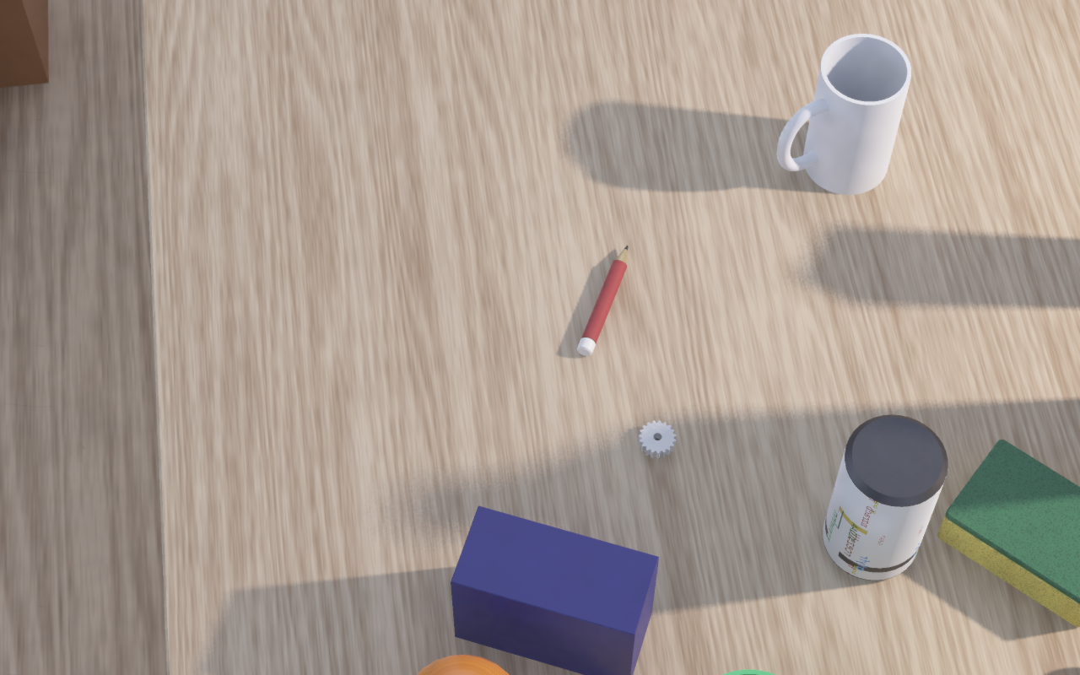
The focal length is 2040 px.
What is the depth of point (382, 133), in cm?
158.1
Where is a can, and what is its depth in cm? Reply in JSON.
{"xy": [884, 496], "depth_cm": 128.6}
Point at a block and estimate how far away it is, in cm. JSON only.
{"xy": [553, 595], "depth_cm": 128.4}
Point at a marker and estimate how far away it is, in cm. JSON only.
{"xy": [603, 305], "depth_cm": 148.8}
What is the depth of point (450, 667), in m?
1.28
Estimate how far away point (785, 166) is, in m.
1.52
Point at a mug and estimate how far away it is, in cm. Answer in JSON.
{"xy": [846, 124], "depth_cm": 148.1}
